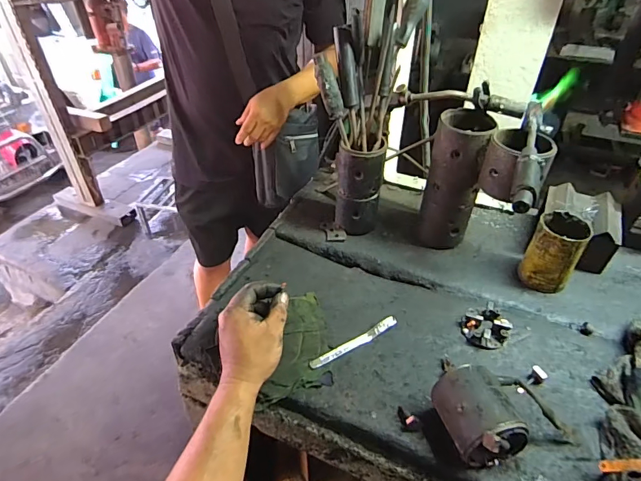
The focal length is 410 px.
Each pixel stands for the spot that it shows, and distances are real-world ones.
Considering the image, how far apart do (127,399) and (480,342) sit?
1278 millimetres

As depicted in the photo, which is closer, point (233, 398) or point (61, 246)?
point (233, 398)

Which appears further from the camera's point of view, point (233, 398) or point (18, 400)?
point (18, 400)

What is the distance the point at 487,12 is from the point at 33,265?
2.576 meters

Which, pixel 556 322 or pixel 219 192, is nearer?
pixel 556 322

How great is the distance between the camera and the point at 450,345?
0.611 metres

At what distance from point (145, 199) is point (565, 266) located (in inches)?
94.95

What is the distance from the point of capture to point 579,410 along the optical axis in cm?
52.9

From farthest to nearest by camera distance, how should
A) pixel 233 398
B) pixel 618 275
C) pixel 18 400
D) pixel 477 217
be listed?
pixel 18 400
pixel 477 217
pixel 618 275
pixel 233 398

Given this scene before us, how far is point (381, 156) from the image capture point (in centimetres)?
69.6

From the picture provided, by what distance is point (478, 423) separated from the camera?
1.446ft

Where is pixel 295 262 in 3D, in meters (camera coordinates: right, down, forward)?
(-0.045, 0.039, 0.741)

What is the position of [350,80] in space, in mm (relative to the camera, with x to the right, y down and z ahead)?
(50, -263, 678)

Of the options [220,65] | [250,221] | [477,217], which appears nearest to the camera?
[477,217]

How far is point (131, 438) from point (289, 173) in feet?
3.210

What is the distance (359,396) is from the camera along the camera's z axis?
551 mm

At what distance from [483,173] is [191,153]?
75.3cm

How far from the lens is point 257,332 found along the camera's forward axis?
514mm

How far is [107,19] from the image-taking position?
2398 millimetres

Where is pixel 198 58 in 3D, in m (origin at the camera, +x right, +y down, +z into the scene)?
(-0.275, -0.410, 0.935)

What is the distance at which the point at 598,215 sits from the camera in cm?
70.0

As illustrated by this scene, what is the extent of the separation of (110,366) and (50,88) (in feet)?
5.075

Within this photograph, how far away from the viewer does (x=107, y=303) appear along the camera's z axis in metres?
2.085
